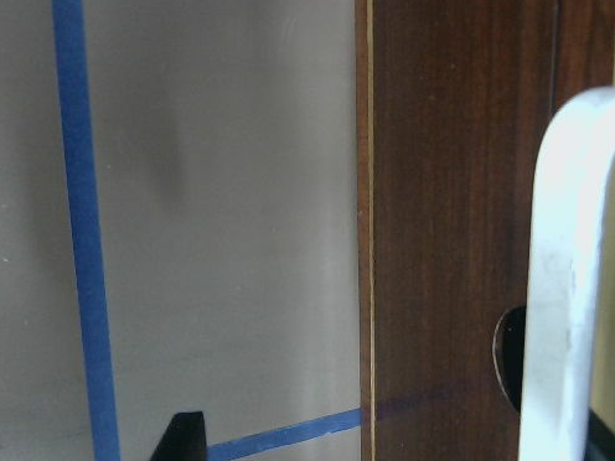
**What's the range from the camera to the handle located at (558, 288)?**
It's about 11.6 cm away.

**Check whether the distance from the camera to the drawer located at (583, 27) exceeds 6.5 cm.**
yes

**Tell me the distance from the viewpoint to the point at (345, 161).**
It's roughly 26.2 cm from the lens.

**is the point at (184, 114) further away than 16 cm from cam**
yes

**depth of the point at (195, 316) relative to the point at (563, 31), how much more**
I'd say 9.5 cm.

